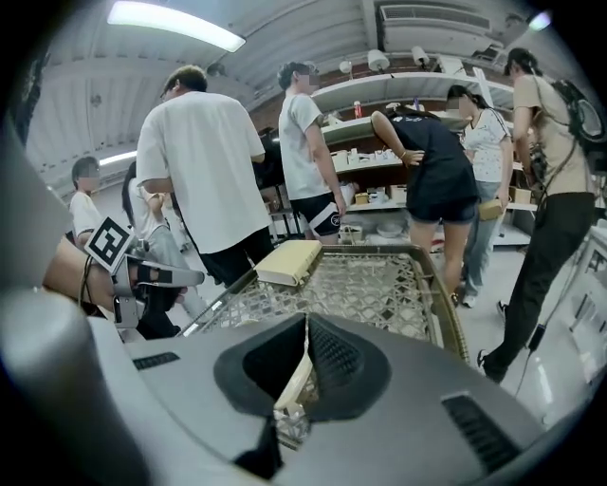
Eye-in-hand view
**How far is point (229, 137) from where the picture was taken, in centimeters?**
43.1 cm.

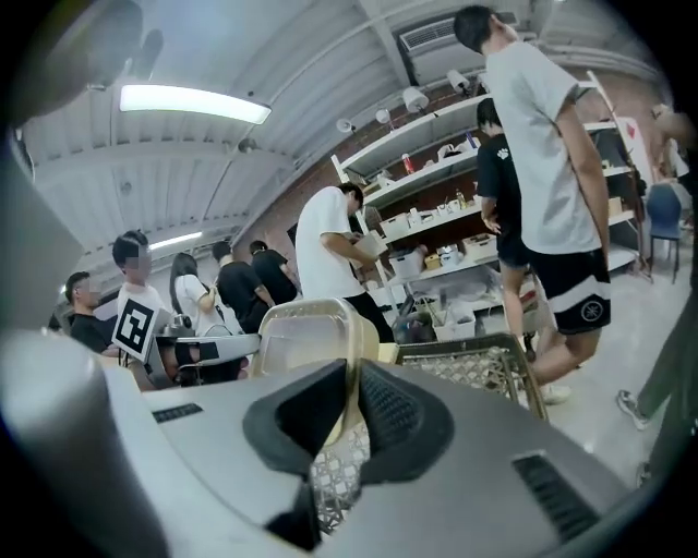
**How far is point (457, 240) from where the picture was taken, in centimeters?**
153.4 cm.

